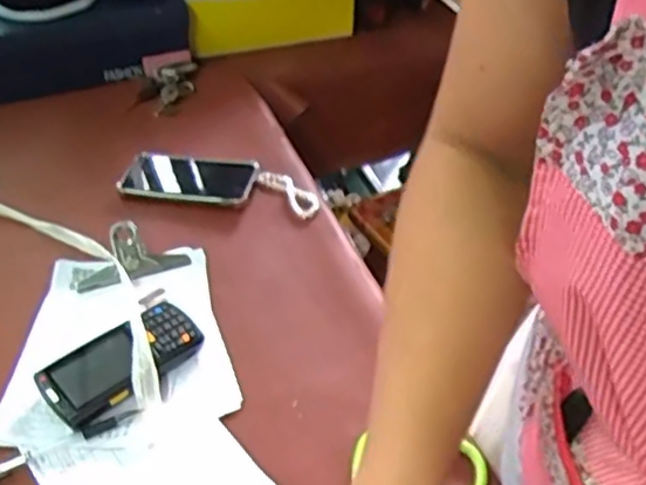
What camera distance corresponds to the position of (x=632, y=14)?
19.5 centimetres

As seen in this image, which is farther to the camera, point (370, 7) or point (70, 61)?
point (370, 7)

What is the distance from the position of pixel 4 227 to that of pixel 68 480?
1.262ft

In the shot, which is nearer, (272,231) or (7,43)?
(272,231)

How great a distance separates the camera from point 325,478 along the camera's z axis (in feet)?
1.856

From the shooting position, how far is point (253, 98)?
112.0 cm

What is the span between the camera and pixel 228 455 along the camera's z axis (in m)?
0.584

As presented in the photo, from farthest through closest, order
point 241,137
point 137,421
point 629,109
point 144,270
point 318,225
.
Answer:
point 241,137 → point 318,225 → point 144,270 → point 137,421 → point 629,109

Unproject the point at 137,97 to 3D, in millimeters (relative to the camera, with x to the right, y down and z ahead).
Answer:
(-273, -212, 1018)

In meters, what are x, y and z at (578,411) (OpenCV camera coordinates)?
(0.136, 0.090, 0.382)

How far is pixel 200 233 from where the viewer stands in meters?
0.776

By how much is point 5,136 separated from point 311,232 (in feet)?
1.716

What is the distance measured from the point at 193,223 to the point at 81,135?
0.342 meters

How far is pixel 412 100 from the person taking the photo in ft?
4.076

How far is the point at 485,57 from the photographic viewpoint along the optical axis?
1.070 ft

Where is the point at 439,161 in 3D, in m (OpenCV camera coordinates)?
(0.065, -0.045, 0.396)

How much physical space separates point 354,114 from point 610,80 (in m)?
0.984

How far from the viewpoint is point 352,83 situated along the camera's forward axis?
116.2 cm

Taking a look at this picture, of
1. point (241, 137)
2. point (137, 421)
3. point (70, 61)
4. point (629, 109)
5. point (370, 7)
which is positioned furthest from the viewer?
point (370, 7)

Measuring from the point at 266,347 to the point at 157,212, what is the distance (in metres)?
0.242

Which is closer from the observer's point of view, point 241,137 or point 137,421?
point 137,421

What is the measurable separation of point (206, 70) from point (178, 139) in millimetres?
123

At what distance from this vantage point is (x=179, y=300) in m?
0.721
